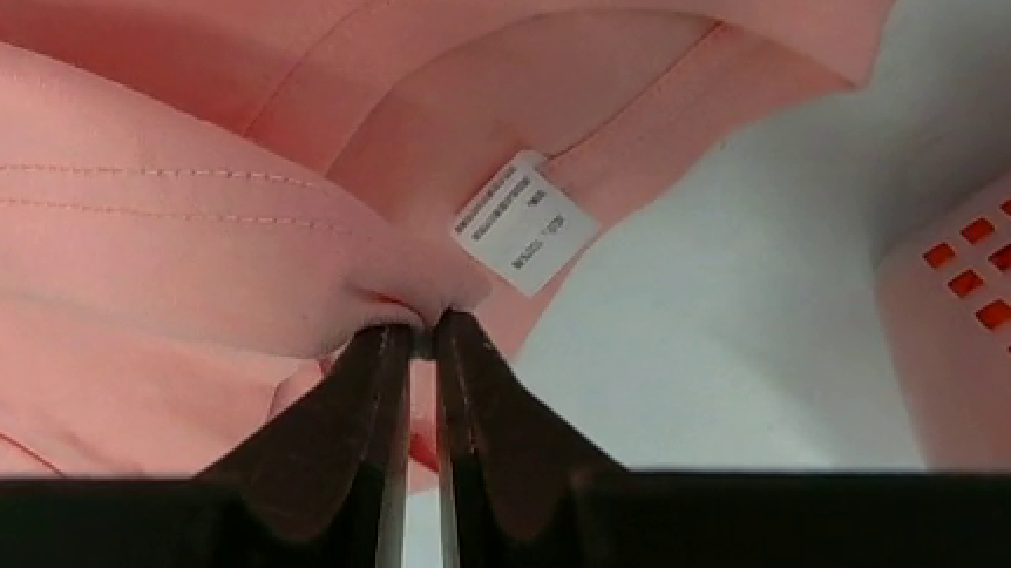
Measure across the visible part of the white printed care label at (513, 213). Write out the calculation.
Actual size ≈ 2.6 cm
Endpoints: (485, 185), (565, 265)
Size in pixels = √((565 − 485)² + (265 − 185)²) = 113 px
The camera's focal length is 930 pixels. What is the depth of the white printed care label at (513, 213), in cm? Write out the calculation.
Depth = focal length × actual size ÷ size in pixels = 930 × 2.6 ÷ 113 = 21.4 cm
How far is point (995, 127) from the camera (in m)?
0.23
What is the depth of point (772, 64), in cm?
20.5
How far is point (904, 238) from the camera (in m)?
0.24
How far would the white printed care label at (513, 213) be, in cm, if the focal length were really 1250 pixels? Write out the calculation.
Depth = focal length × actual size ÷ size in pixels = 1250 × 2.6 ÷ 113 = 28.8 cm
